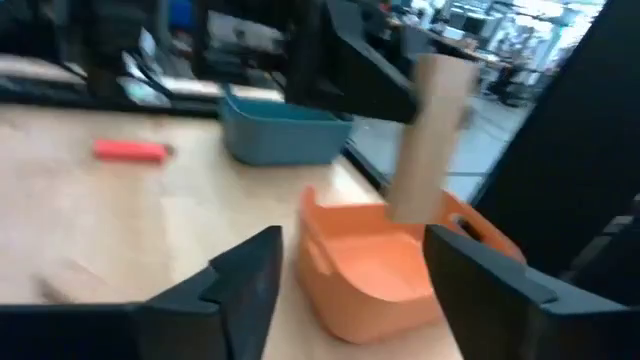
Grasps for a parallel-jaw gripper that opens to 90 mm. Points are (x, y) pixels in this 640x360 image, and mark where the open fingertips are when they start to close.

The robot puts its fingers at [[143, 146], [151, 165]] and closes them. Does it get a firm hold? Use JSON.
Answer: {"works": true}

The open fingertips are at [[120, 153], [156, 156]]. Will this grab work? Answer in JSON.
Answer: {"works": false, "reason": "too_narrow"}

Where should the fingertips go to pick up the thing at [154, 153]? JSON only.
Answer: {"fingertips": [[134, 141], [135, 169]]}

